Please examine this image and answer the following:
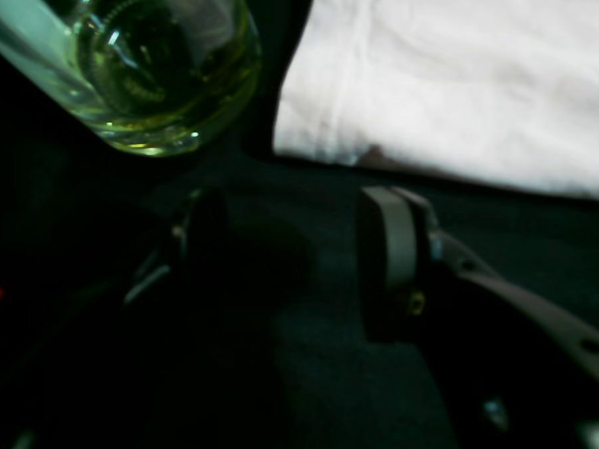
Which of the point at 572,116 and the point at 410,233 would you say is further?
the point at 572,116

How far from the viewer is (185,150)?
175 mm

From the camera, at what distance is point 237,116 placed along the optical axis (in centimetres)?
17.8

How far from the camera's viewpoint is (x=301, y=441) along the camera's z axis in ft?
0.437

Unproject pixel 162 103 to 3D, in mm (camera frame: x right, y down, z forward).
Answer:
(-63, -55, 166)

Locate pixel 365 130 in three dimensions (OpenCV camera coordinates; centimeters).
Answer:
(2.6, -3.8, 14.6)

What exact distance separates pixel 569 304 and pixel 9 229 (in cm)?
25.7

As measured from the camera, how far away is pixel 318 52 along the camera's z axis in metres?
0.173

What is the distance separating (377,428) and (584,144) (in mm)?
131

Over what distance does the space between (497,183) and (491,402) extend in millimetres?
98

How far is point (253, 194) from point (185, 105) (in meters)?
0.052

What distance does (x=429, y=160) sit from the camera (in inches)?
5.64

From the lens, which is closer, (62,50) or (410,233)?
(410,233)

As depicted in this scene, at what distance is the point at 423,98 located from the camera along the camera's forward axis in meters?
0.152

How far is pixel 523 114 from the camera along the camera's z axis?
14.3cm

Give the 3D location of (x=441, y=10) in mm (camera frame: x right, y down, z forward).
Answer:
(64, -97, 164)

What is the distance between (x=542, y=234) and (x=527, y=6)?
0.104m

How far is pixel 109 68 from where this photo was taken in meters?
0.166

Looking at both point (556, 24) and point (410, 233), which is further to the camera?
point (556, 24)

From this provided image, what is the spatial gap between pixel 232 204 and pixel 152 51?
8.3 centimetres

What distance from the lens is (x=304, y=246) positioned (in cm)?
15.4
